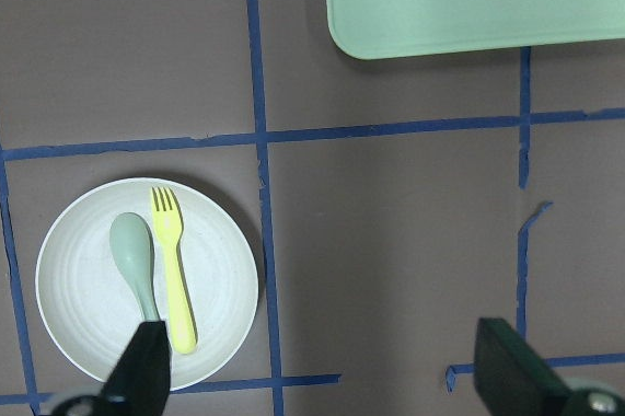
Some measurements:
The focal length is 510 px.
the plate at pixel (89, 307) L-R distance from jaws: Left 20.6 cm
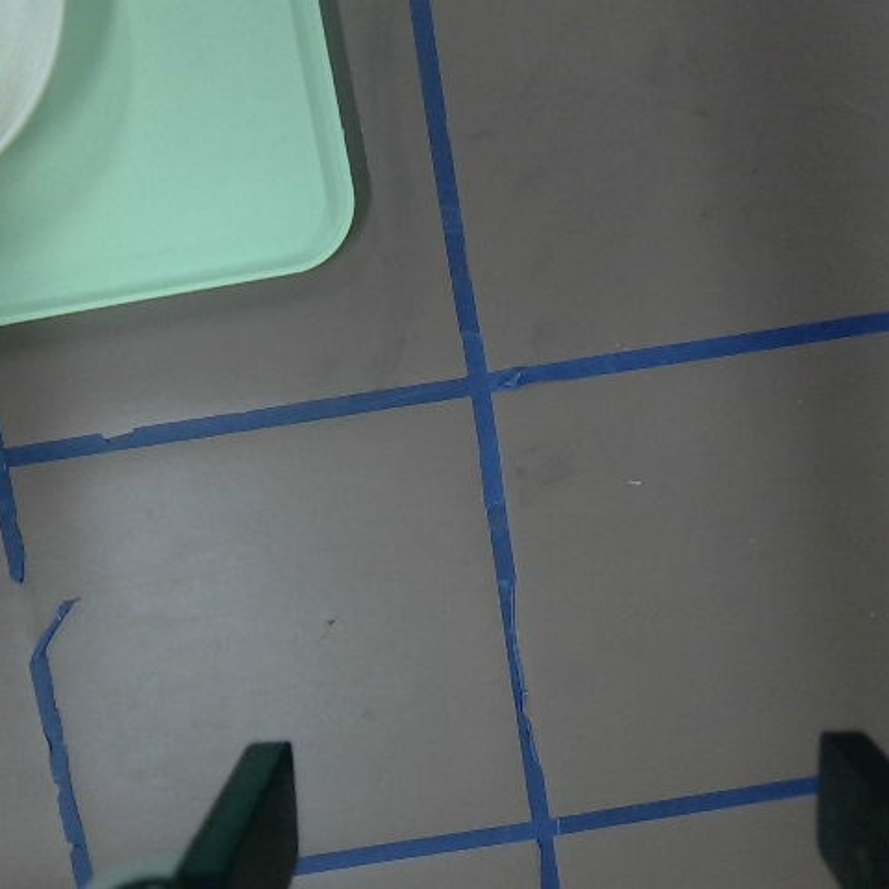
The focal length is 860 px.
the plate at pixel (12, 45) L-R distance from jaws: Left 24.1 cm
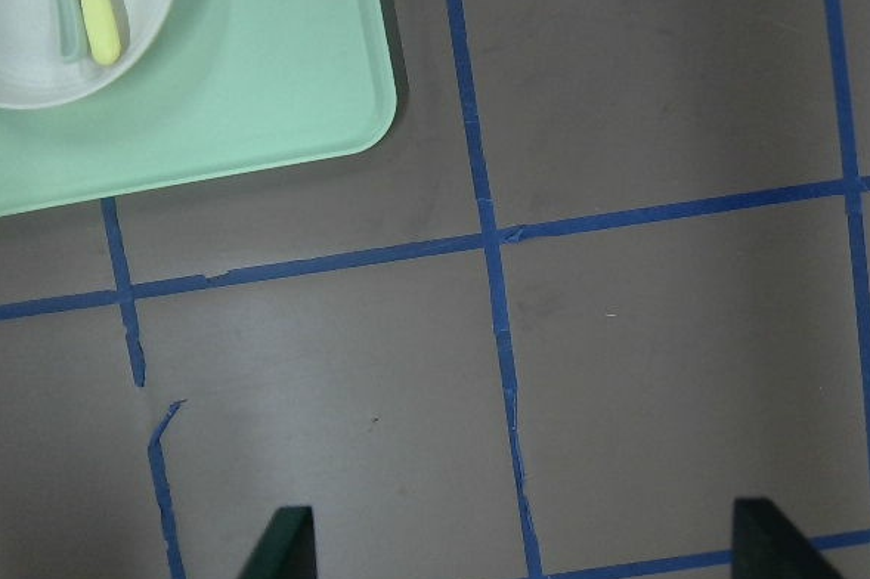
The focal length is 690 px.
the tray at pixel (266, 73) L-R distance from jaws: Left 14.4 cm
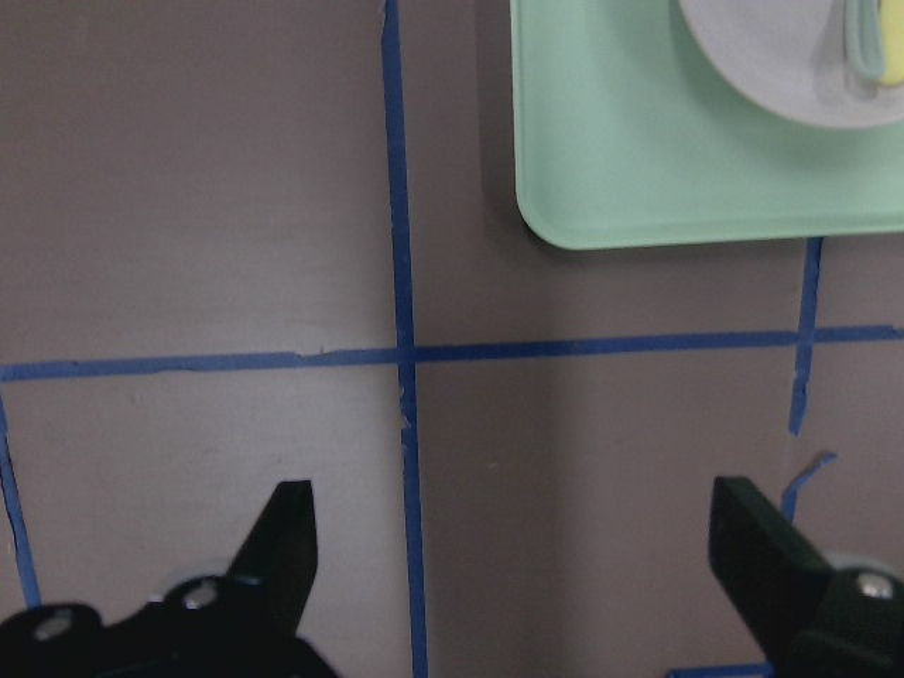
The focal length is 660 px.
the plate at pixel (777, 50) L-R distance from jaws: Right 15.3 cm
